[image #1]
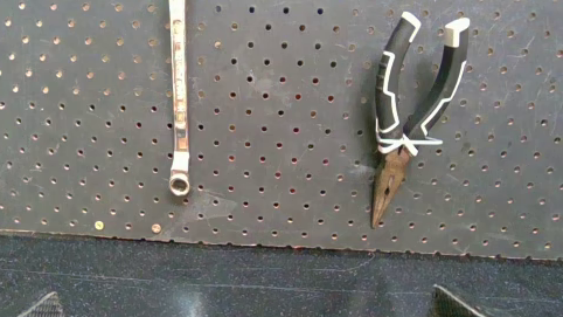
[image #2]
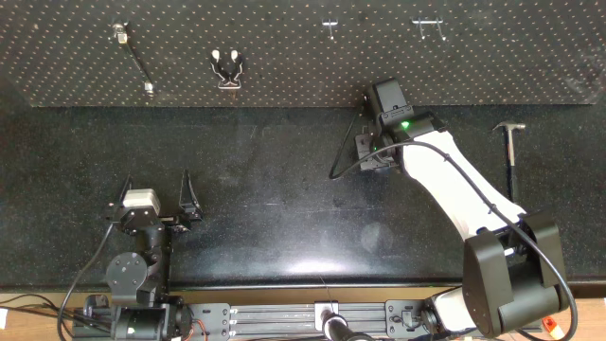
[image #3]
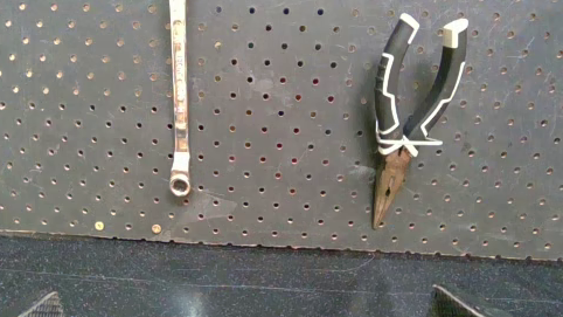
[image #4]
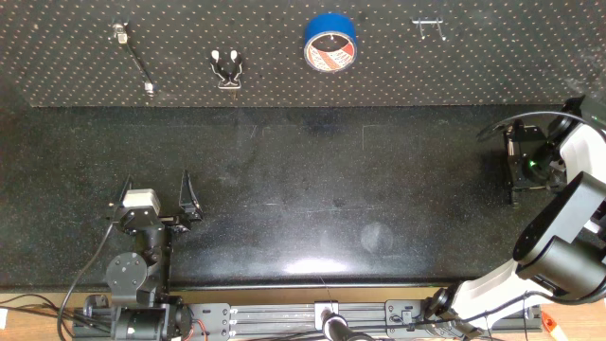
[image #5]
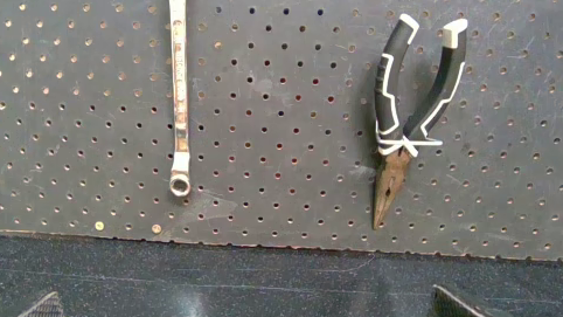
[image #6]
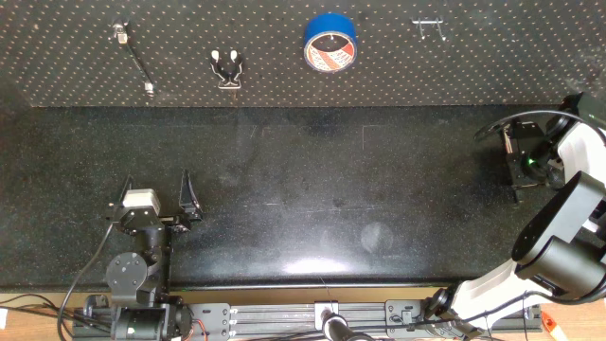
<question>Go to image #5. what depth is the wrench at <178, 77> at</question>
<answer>Depth: 29.0 cm.</answer>
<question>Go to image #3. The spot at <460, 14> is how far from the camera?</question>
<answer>29.9 cm, roughly.</answer>
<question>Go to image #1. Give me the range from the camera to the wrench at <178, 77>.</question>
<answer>It's 29.0 cm away.</answer>
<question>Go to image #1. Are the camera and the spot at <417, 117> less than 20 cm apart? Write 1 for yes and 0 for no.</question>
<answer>0</answer>
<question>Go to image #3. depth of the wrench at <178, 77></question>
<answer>29.0 cm from the camera.</answer>
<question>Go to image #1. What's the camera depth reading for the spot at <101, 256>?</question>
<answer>Estimated at 30.8 cm.</answer>
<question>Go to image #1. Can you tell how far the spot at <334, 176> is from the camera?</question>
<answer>It's 32.4 cm away.</answer>
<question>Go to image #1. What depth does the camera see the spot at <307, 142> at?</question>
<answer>It's roughly 31.6 cm from the lens.</answer>
